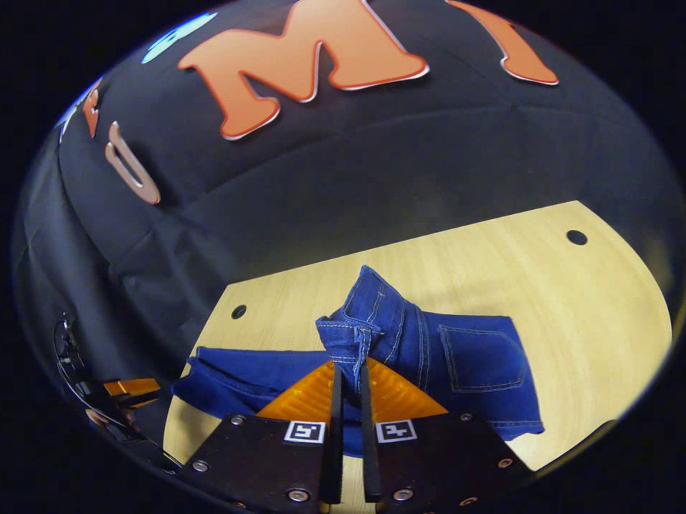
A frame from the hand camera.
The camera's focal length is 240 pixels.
nearer the camera? the spot at (286, 264) or the spot at (483, 295)
Return JSON.
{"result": "spot at (483, 295)"}
Looking at this photo, would you say the spot at (235, 234) is nearer to the camera than the spot at (179, 308)? Return JSON.
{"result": true}
What's the spatial distance between the spot at (235, 234) and the spot at (160, 235) in centimetres? Round it. Return JSON.
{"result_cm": 28}
